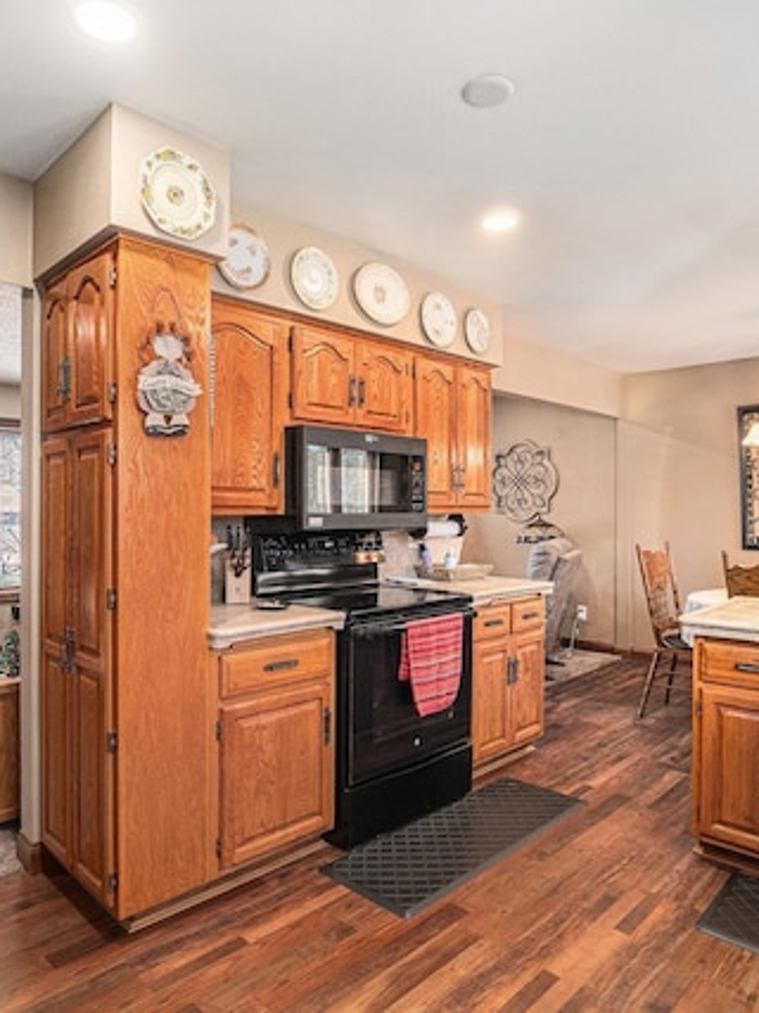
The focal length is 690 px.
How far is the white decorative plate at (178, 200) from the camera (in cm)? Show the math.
Edge pixels: (179, 150), (179, 240)
Physical size: about 29.5 cm
Apparent size = 240 - 150 = 90 px
Depth = focal length * physical size / apparent size = 690 * 29.5 / 90 = 226.2 cm
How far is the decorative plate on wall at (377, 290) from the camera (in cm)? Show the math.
Edge pixels: (381, 262), (381, 326)
Physical size: about 31.3 cm
Apparent size = 326 - 262 = 64 px
Depth = focal length * physical size / apparent size = 690 * 31.3 / 64 = 337.5 cm
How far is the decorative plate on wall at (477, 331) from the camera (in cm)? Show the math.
Edge pixels: (476, 307), (476, 354)
Physical size: about 26.8 cm
Apparent size = 354 - 307 = 47 px
Depth = focal length * physical size / apparent size = 690 * 26.8 / 47 = 393.4 cm
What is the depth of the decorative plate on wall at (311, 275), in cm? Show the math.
Edge pixels: (314, 246), (314, 311)
Physical size: about 28.9 cm
Apparent size = 311 - 246 = 65 px
Depth = focal length * physical size / apparent size = 690 * 28.9 / 65 = 306.8 cm
